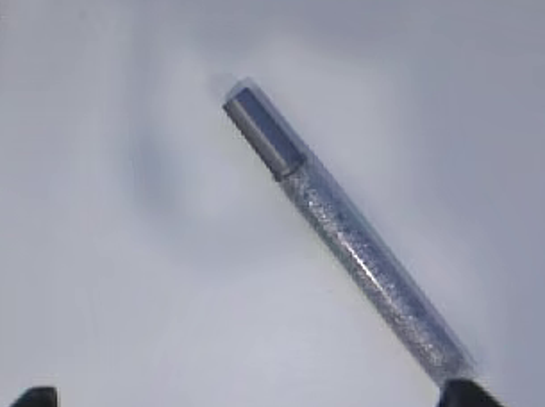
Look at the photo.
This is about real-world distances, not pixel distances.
Query: How far is it from point [136, 31] over to point [199, 249]? Round it.
Result: 3 inches
Query: Report the depth value at point [136, 31]. Round it.
Result: 12 inches
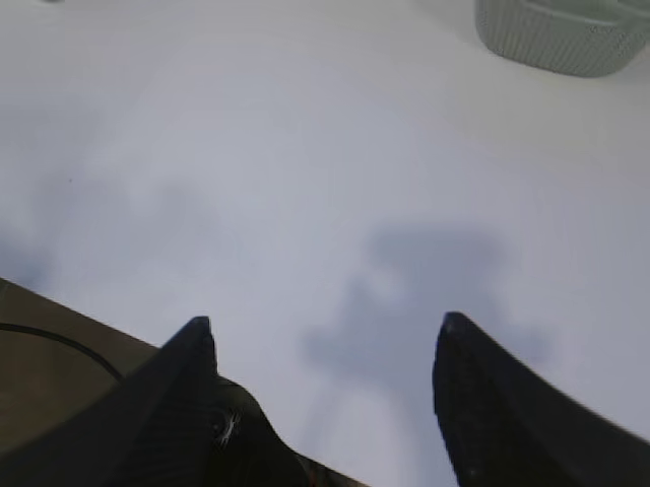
Query: How far is it from point [68, 443] over to point [573, 458]? Round it.
Result: 3 inches
Query: Report the depth value at point [187, 434]. Round it.
Result: 4 inches
